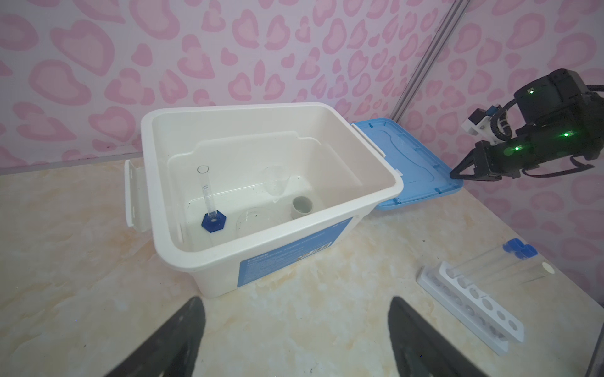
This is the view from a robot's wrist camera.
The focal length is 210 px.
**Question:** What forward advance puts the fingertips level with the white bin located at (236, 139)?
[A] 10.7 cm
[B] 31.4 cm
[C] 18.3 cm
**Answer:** [B] 31.4 cm

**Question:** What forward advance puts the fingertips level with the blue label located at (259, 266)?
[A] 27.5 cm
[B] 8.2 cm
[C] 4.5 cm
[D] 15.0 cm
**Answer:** [D] 15.0 cm

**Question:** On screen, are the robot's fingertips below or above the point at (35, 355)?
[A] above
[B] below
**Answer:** [A] above

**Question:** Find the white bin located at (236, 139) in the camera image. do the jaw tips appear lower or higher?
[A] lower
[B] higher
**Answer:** [A] lower

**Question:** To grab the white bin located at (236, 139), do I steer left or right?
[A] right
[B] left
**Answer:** [B] left

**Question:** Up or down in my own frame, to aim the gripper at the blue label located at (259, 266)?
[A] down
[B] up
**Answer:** [A] down

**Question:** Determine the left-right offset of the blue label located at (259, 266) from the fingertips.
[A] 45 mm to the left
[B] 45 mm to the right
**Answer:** [A] 45 mm to the left

